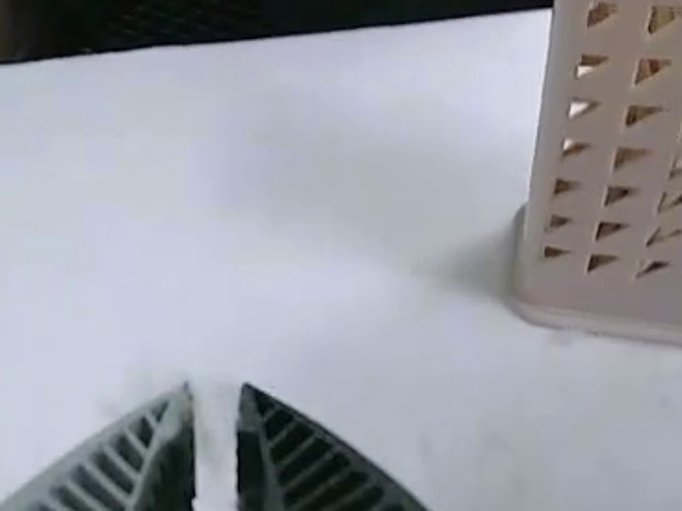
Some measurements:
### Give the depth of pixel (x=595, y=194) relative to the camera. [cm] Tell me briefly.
28 cm from the camera.

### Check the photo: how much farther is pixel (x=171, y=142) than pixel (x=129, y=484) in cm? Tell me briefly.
Looks like 30 cm.

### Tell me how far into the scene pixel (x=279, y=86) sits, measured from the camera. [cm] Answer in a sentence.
The camera is 44 cm from pixel (x=279, y=86).

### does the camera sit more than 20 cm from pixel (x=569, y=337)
Yes.

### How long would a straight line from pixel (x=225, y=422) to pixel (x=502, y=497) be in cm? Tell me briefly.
Best guess: 9 cm.

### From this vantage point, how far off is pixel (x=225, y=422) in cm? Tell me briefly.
Maybe 29 cm.

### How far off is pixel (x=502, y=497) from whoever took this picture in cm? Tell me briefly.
Around 27 cm.

